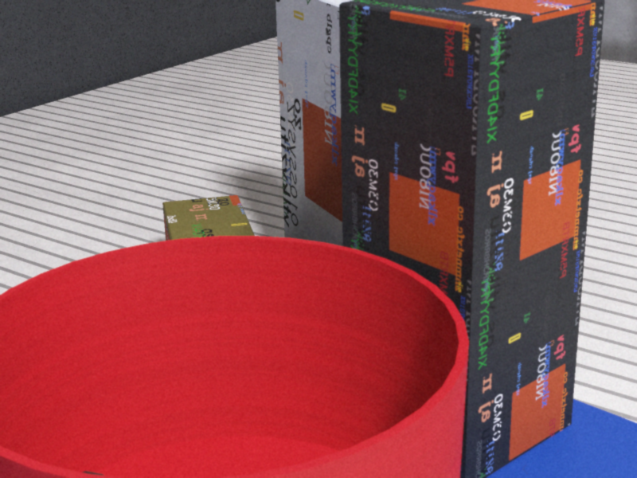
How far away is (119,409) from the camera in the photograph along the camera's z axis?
435 mm

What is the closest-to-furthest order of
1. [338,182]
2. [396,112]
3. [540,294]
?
[396,112]
[540,294]
[338,182]

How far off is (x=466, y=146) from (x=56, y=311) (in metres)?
0.166

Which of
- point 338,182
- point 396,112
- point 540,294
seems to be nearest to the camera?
point 396,112

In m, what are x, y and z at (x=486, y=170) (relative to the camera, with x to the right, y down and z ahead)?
(0.059, -0.024, 0.375)

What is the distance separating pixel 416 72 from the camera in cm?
38.0

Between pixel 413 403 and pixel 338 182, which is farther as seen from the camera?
pixel 338 182

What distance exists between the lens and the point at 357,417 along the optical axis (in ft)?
1.420

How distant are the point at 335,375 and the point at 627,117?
1.872 feet

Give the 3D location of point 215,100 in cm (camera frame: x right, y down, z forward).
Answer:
(-9.7, -13.0, 99.8)

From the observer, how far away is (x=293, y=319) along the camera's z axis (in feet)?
1.421

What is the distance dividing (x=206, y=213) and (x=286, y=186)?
4.9cm

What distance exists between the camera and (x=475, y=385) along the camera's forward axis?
40.8 centimetres

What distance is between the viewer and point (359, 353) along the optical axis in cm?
42.2

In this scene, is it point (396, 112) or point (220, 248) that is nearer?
point (396, 112)

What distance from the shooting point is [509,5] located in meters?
0.387

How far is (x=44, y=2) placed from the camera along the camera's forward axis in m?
0.985

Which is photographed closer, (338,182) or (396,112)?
(396,112)

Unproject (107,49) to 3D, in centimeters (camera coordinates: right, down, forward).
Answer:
(-21.1, -18.9, 106.1)

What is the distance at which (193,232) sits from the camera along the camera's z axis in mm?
583

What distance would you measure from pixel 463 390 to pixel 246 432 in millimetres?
153

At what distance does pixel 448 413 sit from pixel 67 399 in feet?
0.560

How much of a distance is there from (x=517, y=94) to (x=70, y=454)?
22.3cm
